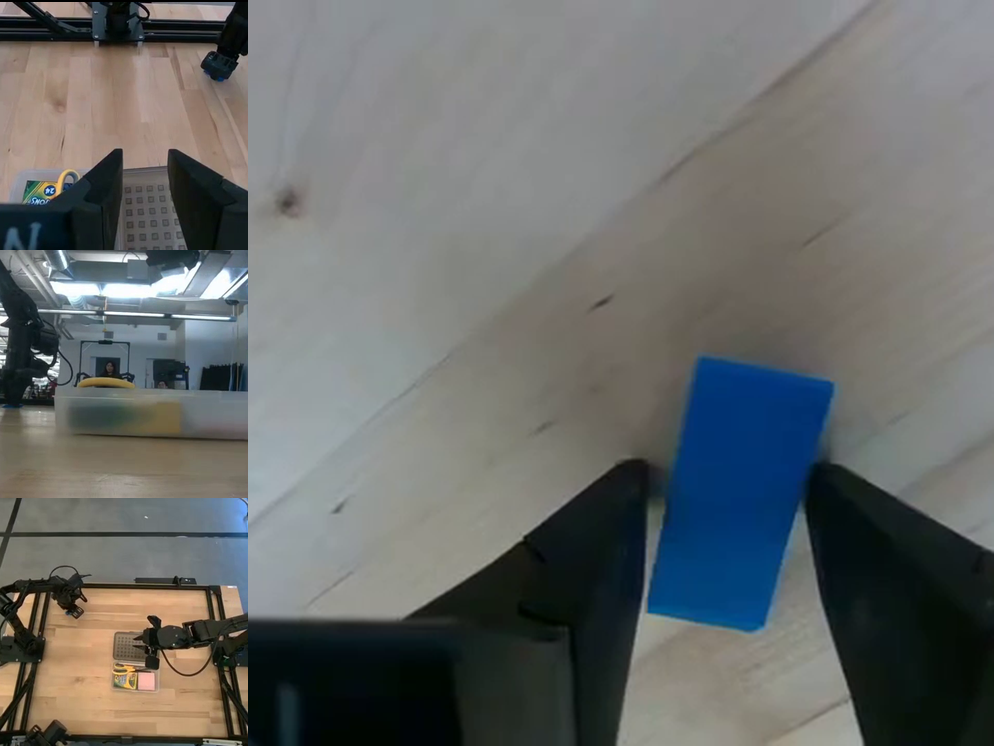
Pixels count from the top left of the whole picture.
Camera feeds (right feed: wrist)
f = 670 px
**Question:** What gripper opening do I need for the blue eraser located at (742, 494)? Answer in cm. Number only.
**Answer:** 1.9

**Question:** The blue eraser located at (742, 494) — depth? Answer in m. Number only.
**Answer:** 0.097

